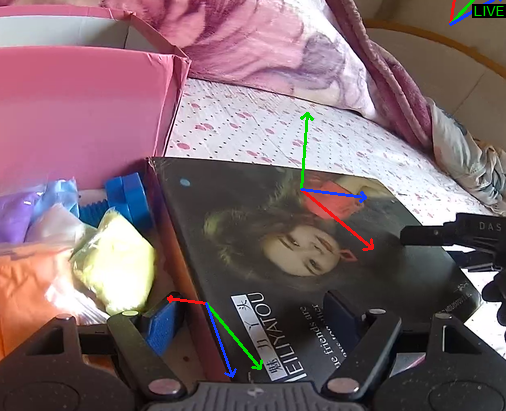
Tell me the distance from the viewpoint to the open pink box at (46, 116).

14.8 centimetres from the camera.

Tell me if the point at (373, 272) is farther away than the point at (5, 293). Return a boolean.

True

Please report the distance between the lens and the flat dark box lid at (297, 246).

It's roughly 17.5 centimetres from the lens.

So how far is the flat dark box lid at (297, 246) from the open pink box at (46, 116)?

It's about 17.4 centimetres.

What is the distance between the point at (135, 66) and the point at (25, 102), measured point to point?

The distance is about 7.2 centimetres.

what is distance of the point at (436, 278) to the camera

Somewhere near 19.9 centimetres.

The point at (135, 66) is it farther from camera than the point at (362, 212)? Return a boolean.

False

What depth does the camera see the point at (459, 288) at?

Somewhere near 19.7 centimetres.

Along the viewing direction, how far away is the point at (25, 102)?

About 13.3 centimetres.

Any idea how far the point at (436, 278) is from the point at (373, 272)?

Estimated: 6.9 centimetres.

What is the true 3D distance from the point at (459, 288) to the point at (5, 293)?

~29.8 centimetres

